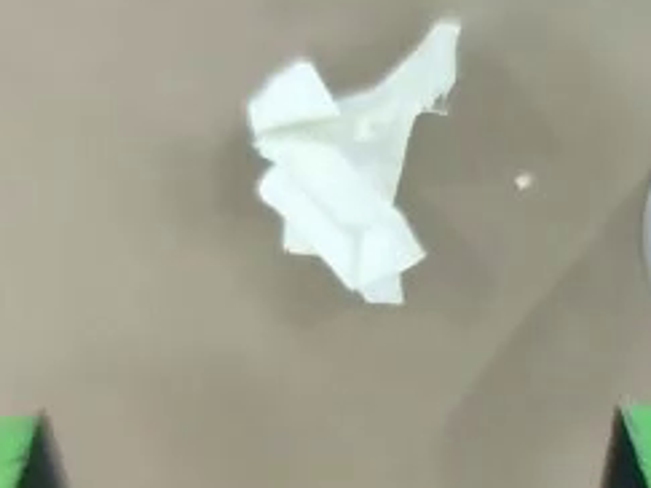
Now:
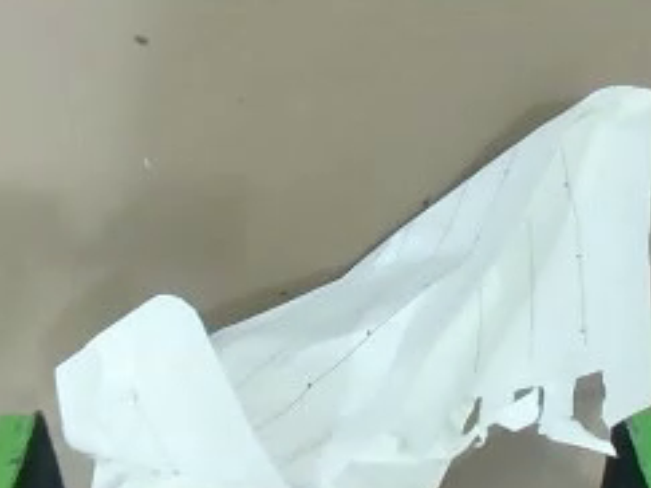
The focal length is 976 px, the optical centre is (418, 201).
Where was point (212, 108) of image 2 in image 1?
[305, 37]
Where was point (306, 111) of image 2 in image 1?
[339, 38]
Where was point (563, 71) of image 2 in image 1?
[430, 21]
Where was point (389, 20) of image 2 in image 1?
[370, 3]
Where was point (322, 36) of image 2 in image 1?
[347, 9]
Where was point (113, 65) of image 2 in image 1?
[270, 20]
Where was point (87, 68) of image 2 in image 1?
[260, 21]
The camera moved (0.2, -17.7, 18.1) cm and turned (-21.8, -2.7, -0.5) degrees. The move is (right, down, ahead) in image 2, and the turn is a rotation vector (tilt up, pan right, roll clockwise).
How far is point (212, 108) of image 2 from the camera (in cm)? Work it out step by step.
In image 1: (305, 37)
Lens distortion: small
Corrected for the turn = (305, 37) rotated by (21.8, 2.7, 0.5) degrees = (342, -392)
Parallax in y = -392 - 108 = -500 px
Pixels from centre = -392 - 201 = -593 px
Depth = (focal length × move down - pixels from centre × move ahead) / parallax = (976 × (-17.7) - (-593) × 18.1) / (-500) = (-17275.2 - (-10733.3)) / (-500) = -6541.9 / (-500) = 13.1 cm
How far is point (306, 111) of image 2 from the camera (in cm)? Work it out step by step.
In image 1: (339, 38)
Lens distortion: small
Corrected for the turn = (339, 38) rotated by (21.8, 2.7, 0.5) degrees = (381, -391)
Parallax in y = -391 - 111 = -502 px
Pixels from centre = -391 - 201 = -592 px
Depth = (focal length × move down - pixels from centre × move ahead) / parallax = (976 × (-17.7) - (-592) × 18.1) / (-502) = (-17275.2 - (-10715.2)) / (-502) = -6560 / (-502) = 13.1 cm
